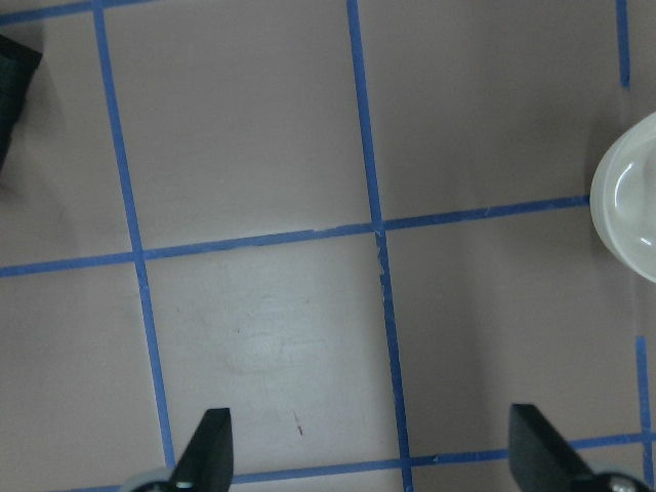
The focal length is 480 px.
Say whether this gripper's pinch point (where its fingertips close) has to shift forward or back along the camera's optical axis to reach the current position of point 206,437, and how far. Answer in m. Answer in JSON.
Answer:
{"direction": "back", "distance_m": 0.033}

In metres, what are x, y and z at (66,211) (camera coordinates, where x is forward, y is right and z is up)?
(0.471, -0.262, 0.036)

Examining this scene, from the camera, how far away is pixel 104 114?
460 millimetres

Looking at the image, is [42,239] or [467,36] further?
[42,239]

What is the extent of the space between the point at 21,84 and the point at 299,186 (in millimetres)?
282

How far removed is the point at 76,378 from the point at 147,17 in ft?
1.198

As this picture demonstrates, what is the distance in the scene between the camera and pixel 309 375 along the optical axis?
47.9cm

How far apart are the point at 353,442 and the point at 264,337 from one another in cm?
14.0

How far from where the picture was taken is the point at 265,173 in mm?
460

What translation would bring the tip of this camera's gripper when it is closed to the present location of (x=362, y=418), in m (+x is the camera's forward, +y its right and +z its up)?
(0.321, 0.020, -0.115)

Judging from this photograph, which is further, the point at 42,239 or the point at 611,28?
the point at 42,239

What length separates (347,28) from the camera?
444 mm

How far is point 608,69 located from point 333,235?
29.9cm

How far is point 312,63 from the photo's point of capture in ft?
1.470

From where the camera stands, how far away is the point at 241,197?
46.3 cm

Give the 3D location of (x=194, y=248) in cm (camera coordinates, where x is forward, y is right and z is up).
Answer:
(47.0, -13.5, -0.1)

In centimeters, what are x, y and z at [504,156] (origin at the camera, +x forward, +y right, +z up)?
(45.1, 16.5, 8.7)

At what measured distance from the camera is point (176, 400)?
1.595 feet

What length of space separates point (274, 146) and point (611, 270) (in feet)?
1.138

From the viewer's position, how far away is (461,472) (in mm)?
482

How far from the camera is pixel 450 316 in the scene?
18.41 inches

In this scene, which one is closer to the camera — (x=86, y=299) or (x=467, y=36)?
(x=467, y=36)

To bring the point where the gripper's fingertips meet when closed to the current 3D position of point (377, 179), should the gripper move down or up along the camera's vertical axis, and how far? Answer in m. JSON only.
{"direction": "up", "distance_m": 0.123}

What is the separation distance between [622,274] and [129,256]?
483 millimetres

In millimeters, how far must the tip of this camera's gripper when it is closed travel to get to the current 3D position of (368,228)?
313
